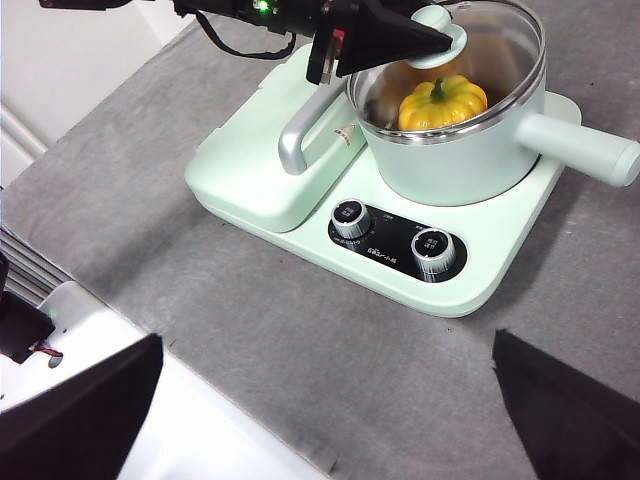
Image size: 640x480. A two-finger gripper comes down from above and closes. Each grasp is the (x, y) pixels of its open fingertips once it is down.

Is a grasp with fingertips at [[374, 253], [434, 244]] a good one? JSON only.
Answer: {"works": false, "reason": "finger_hits_object"}

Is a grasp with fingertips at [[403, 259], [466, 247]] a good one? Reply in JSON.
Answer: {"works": true}

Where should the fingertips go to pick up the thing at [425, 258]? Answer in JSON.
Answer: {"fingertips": [[402, 260], [467, 247]]}

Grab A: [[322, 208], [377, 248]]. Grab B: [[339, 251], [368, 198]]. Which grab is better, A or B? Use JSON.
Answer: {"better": "A", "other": "blocked"}

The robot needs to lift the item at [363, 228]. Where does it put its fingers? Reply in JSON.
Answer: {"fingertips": [[332, 240], [373, 209]]}

